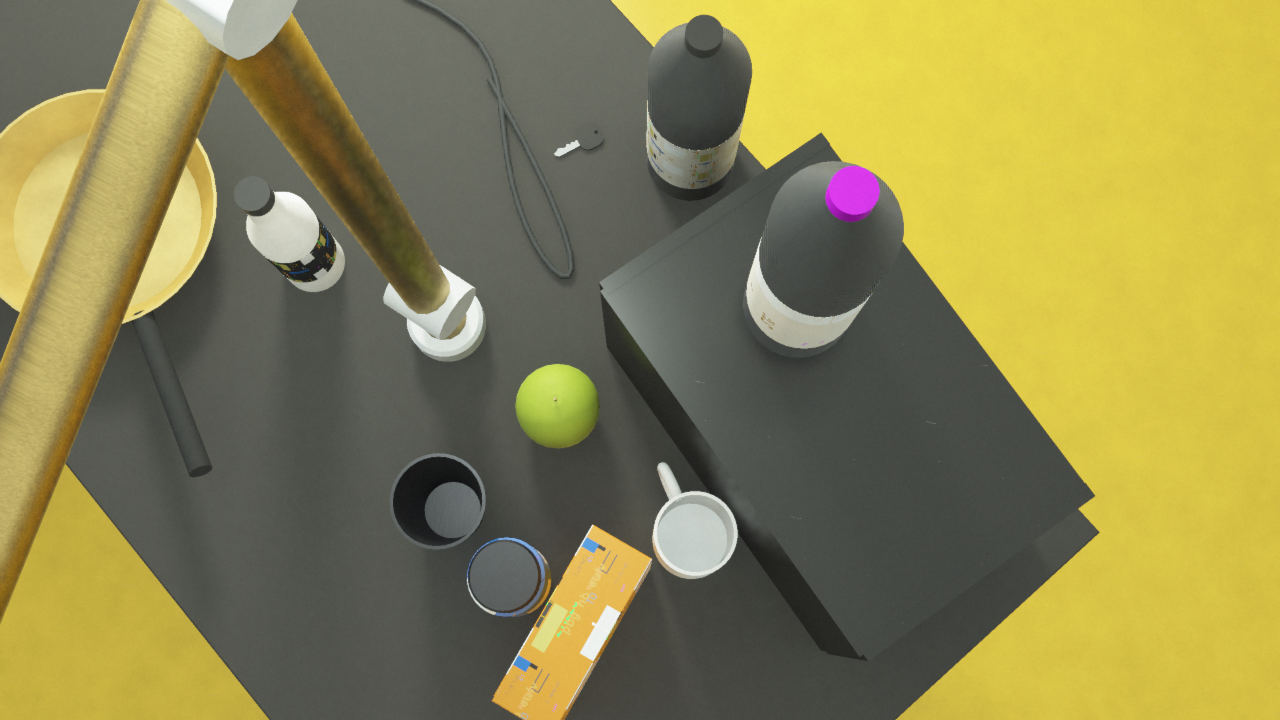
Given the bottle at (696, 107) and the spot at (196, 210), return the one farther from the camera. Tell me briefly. The spot at (196, 210) is farther.
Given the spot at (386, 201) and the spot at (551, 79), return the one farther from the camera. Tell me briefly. The spot at (551, 79) is farther.
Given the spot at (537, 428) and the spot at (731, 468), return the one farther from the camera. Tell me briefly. The spot at (537, 428) is farther.
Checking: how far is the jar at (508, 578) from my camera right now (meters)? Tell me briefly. The camera is 1.23 m from the jar at (508, 578).
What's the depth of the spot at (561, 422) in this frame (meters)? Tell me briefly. It's about 1.31 m away.
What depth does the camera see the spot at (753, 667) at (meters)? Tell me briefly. That's 1.34 m.
